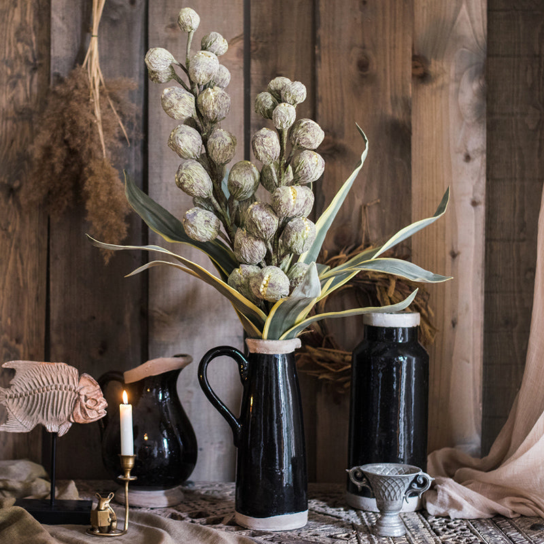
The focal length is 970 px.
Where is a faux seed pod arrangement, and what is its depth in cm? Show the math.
Position in the image: (234, 209)
Edges: (161, 48), (330, 317)
Size in the image = √((330 - 161)² + (317 - 48)²) = 318 px
Actual size ≈ 48.0 cm
Depth = focal length · actual size / size in the image = 970 · 48.0 / 318 = 146.4 cm
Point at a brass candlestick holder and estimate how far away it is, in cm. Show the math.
Position in the image: (105, 509)
Edges: (100, 536), (132, 455)
Size in the image = √((132 - 100)² + (536 - 455)²) = 87 px
Actual size ≈ 12.9 cm
Depth = focal length · actual size / size in the image = 970 · 12.9 / 87 = 143.8 cm
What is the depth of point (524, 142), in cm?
180.5
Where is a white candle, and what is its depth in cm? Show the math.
Position in the image: (126, 426)
Edges: (124, 391), (128, 454)
Size in the image = √((128 - 124)² + (454 - 391)²) = 63 px
Actual size ≈ 9.2 cm
Depth = focal length · actual size / size in the image = 970 · 9.2 / 63 = 141.7 cm
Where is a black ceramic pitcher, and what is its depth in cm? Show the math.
Position in the image: (266, 435)
Edges: (256, 340), (276, 529)
Size in the image = √((276 - 256)² + (529 - 340)²) = 190 px
Actual size ≈ 29.4 cm
Depth = focal length · actual size / size in the image = 970 · 29.4 / 190 = 150.1 cm
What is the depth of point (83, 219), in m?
1.795
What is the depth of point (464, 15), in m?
1.786
